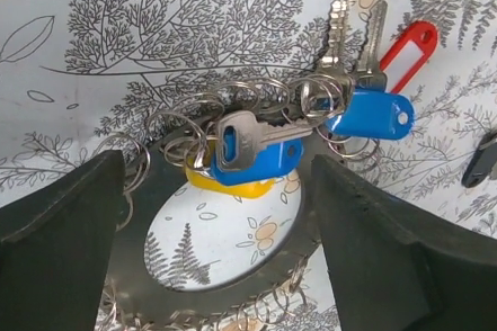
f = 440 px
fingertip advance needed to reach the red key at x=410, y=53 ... 7.5 centimetres
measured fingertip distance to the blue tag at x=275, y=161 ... 5.0 centimetres
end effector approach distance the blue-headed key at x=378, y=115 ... 4.7 centimetres
